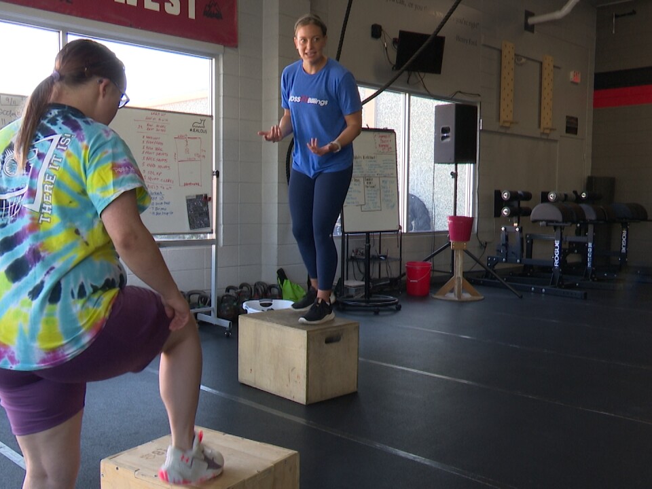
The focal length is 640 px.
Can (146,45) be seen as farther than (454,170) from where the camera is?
No

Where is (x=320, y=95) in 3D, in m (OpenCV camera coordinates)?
(-0.02, -0.65, 2.77)

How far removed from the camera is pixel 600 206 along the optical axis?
736 centimetres

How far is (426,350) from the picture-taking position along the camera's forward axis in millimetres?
3918

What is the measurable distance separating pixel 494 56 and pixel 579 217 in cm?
230

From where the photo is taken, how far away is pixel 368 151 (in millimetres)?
5594

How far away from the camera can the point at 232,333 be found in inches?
175

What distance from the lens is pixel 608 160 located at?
9713 mm

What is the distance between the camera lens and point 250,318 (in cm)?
307

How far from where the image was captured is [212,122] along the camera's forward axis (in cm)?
442

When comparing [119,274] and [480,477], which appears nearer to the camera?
[119,274]

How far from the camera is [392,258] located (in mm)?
6580

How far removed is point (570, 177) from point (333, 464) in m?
8.18

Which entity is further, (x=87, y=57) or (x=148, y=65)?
(x=148, y=65)

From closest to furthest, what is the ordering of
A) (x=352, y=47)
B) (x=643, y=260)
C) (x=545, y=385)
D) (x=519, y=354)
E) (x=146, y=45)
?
(x=545, y=385)
(x=519, y=354)
(x=146, y=45)
(x=352, y=47)
(x=643, y=260)

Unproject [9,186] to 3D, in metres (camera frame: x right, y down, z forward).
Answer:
(-0.57, -0.10, 1.13)

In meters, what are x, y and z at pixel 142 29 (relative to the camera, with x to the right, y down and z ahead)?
(-1.32, -1.55, 4.56)

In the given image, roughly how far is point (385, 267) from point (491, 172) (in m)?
2.19

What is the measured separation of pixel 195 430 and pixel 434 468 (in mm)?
879

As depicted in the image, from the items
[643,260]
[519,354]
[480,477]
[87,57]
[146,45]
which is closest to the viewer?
[87,57]

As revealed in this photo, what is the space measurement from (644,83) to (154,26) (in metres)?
7.57

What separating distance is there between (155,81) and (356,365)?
2.91 metres

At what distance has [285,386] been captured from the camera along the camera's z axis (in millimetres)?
2958
